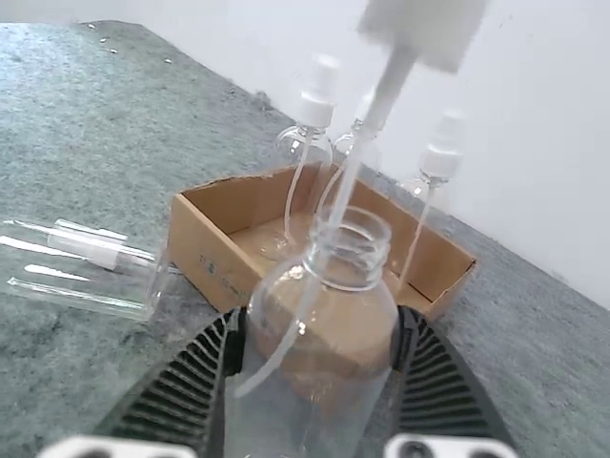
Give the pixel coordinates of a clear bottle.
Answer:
(324, 316)

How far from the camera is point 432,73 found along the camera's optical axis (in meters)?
0.45

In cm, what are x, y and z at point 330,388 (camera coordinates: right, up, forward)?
(0.4, -4.4, 11.9)

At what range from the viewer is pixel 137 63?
22.46 inches

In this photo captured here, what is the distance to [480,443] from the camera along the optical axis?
76 mm

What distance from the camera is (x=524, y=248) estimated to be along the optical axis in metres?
0.45

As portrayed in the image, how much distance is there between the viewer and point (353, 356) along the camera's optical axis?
11.5 cm

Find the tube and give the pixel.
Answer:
(334, 219)

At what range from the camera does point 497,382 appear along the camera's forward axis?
11.70 inches

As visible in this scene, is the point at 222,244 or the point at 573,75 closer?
the point at 222,244

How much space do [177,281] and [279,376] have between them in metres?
0.18

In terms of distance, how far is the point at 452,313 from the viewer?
13.54 inches

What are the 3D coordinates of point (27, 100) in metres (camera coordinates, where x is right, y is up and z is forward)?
(-0.276, 0.124, 0.413)

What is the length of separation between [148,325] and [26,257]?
9.1 centimetres

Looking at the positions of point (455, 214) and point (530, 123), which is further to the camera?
point (455, 214)

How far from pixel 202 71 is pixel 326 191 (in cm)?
37.8

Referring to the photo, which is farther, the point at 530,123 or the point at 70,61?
the point at 70,61

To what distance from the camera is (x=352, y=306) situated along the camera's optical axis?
0.12 metres

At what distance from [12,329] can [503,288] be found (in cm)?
37.2
